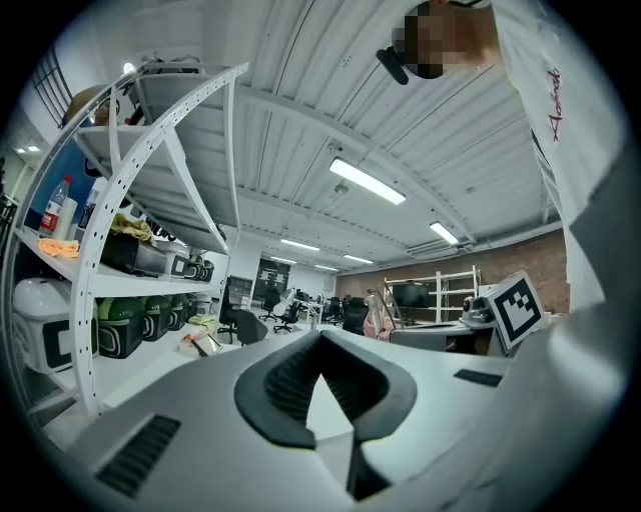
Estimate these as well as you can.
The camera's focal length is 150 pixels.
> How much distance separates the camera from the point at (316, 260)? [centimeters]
about 515.0 cm
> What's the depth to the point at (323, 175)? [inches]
about 87.9 in
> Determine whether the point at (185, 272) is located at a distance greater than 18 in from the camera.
yes
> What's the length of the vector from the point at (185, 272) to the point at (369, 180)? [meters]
about 2.172 m
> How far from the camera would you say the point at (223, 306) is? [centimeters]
about 234.4 cm
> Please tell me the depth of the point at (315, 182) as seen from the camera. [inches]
about 94.9 in
